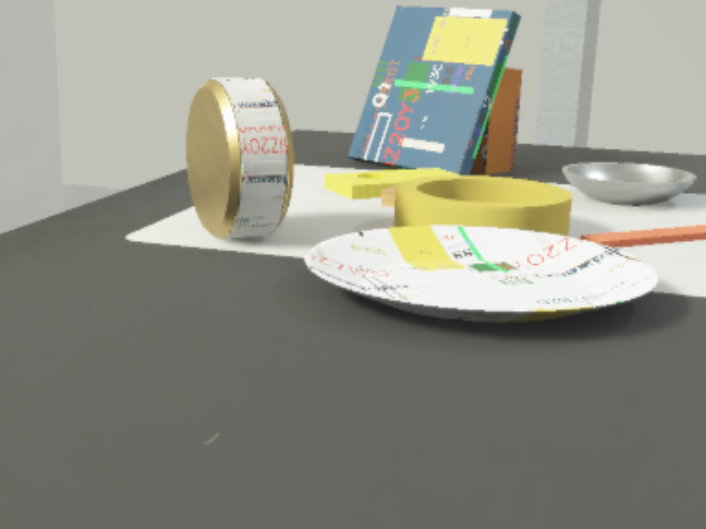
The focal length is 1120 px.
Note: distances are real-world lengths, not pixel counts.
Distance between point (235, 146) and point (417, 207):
109 mm
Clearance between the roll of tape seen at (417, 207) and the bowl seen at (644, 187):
64 mm
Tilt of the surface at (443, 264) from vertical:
88 deg
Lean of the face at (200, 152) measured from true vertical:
0 deg
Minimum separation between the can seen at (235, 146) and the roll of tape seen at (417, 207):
69 mm
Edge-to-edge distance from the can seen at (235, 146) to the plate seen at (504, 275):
40 mm
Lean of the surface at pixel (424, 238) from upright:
64 deg
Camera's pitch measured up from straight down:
76 deg
